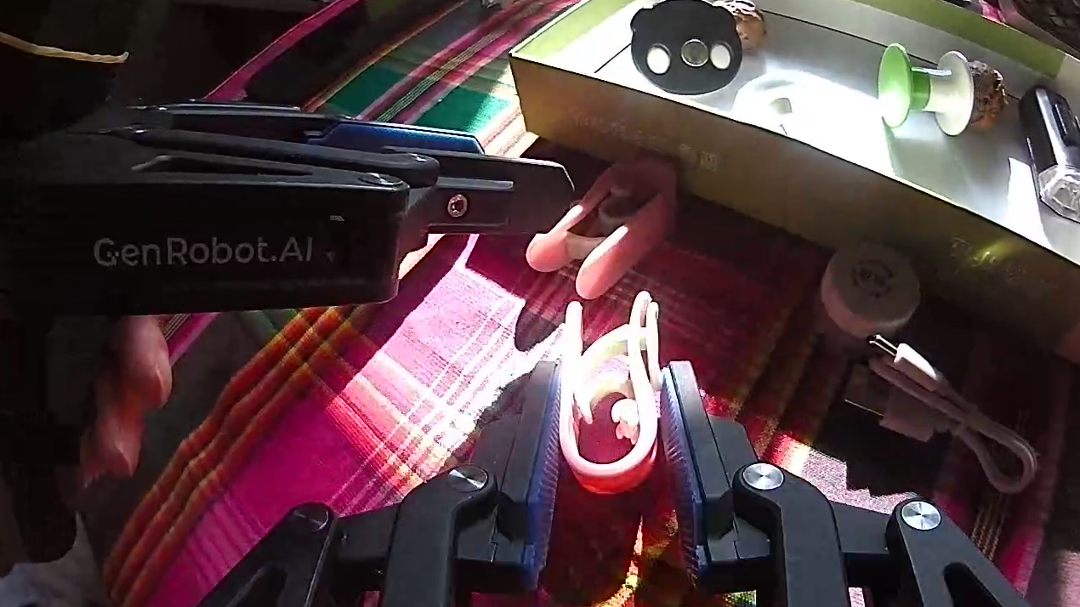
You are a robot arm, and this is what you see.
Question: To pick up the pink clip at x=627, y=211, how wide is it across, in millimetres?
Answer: 24 mm

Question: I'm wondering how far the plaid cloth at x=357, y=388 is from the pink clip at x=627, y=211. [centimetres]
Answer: 9.5 cm

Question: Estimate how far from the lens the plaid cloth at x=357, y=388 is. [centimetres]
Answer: 13.7 cm

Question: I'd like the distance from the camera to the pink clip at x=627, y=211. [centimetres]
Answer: 15.2 cm

